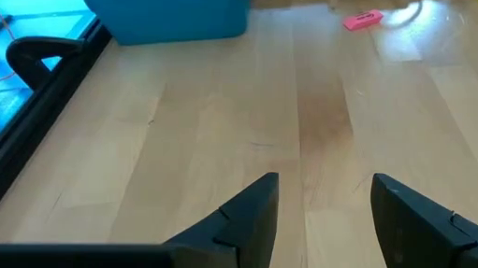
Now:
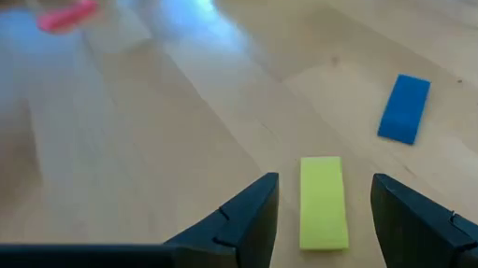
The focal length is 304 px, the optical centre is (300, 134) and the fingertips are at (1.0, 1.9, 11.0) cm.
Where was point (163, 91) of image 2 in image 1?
[428, 106]
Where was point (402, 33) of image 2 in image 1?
out of view
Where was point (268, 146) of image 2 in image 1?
out of view
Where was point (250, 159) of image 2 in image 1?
out of view
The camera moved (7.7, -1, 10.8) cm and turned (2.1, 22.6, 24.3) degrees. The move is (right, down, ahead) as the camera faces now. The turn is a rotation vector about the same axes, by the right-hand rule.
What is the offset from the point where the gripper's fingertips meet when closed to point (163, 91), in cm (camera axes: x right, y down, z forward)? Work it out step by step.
In image 1: (428, 106)
Lens distortion: small
Corrected for the turn = (428, 106) rotated by (-2.1, -22.6, -24.3) degrees = (286, 96)
Disparity in x = 286 - 163 = 123 px
Pixels from centre = 286 - 300 = -14 px
Depth = (focal length * move right - pixels from centre * move ahead) / disparity = (304 * 7.7 - (-14) * 10.8) / 123 = (2340.8 - (-151.2)) / 123 = 2492 / 123 = 20.3 cm
Right of the camera = (x - centre x) * depth / focal length = (163 - 300) * 20.3 / 304 = -9.1 cm
Down from the camera = (y - centre y) * depth / focal length = (91 - 134) * 20.3 / 304 = -2.9 cm
From the fingertips = (right, down, depth) - fingertips = (-9.1, -2.9, 20.3) - (1.0, 1.9, 11.0) = (-10.1, -4.8, 9.3) cm
If I closed now, would that point be between the fingertips? no
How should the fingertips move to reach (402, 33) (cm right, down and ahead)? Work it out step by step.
In image 1: out of view, so can't triangulate
Depth by eye ~ 23.5 cm
Right of the camera = (x - centre x) * depth / focal length = (402 - 300) * 23.5 / 304 = 7.9 cm
Down from the camera = (y - centre y) * depth / focal length = (33 - 134) * 23.5 / 304 = -7.8 cm
From the fingertips = (right, down, depth) - fingertips = (7.9, -7.8, 23.5) - (1.0, 1.9, 11.0) = (6.9, -9.7, 12.5) cm
If I closed now, would that point be between the fingertips? no
